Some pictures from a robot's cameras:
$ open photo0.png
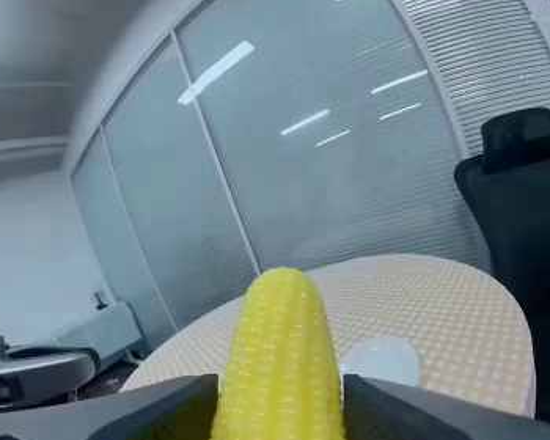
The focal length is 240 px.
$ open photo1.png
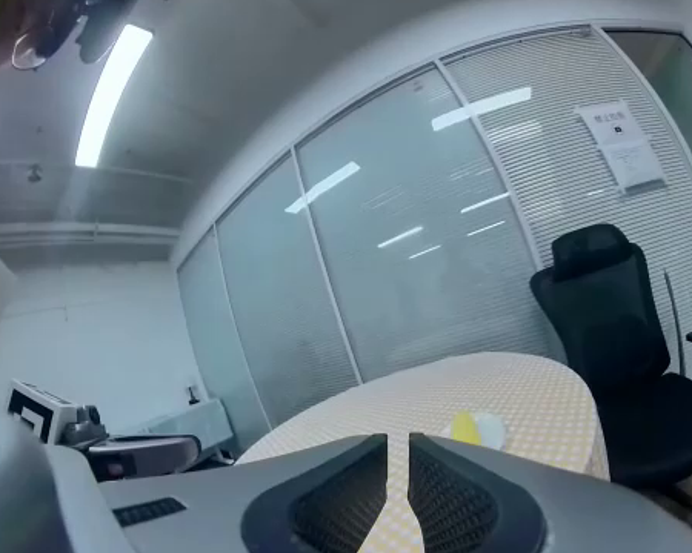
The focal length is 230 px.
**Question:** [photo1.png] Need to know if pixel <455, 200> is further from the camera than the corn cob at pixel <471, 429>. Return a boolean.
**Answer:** True

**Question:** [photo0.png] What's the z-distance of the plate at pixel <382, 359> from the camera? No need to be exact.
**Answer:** 30 centimeters.

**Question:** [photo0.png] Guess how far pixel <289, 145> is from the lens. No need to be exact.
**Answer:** 109 centimeters.

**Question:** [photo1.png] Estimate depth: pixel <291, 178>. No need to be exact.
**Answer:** 160 centimeters.

